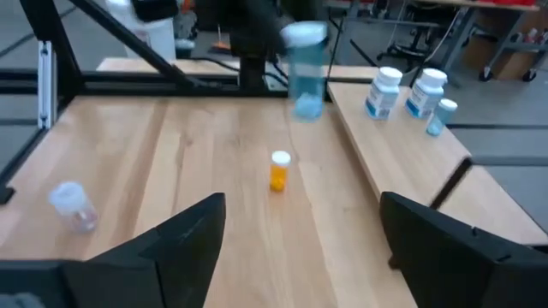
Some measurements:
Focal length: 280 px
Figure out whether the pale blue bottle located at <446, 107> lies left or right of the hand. right
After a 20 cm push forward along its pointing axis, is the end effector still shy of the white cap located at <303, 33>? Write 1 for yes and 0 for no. 0
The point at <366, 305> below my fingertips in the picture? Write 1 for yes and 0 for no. 1
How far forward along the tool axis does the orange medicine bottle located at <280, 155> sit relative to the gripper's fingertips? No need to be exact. about 27 cm
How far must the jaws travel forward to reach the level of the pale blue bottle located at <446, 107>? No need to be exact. about 35 cm
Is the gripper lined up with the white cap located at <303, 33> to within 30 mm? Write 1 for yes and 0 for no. 0
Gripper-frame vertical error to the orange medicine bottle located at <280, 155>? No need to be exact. 8 cm down
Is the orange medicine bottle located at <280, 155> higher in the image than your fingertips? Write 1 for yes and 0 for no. 1
